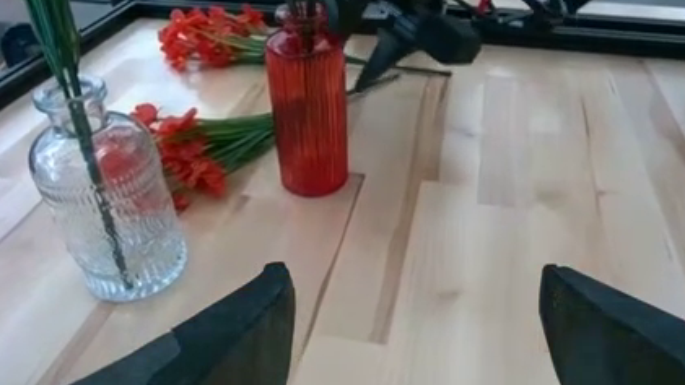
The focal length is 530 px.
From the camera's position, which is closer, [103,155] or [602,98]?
[103,155]

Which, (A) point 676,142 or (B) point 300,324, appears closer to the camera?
(B) point 300,324

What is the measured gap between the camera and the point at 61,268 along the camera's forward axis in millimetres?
347

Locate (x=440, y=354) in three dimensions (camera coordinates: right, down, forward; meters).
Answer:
(0.054, 0.089, 0.285)

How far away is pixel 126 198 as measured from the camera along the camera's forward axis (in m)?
0.294

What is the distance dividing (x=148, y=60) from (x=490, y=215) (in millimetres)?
422

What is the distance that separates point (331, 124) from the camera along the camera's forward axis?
372 millimetres

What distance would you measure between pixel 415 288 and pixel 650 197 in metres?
0.203

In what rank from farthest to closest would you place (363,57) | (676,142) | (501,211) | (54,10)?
1. (363,57)
2. (676,142)
3. (501,211)
4. (54,10)

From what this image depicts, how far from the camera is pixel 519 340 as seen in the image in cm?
29.0

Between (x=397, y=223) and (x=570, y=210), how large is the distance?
12.7 cm

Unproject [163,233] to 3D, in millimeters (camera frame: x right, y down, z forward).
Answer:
(-108, 25, 324)

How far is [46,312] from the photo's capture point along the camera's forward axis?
32.0 centimetres

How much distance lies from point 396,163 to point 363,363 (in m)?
0.188

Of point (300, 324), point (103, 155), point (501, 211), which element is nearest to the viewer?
point (103, 155)

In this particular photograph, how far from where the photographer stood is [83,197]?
11.04 inches

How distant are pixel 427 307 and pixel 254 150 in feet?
0.675

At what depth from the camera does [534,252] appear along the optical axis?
13.51 inches

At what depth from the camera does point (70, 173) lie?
27.5 cm

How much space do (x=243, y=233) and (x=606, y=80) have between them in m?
0.405

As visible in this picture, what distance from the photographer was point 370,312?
0.310 metres

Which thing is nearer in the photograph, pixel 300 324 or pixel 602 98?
pixel 300 324

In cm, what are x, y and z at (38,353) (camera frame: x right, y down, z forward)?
(-16.7, 8.9, 29.7)
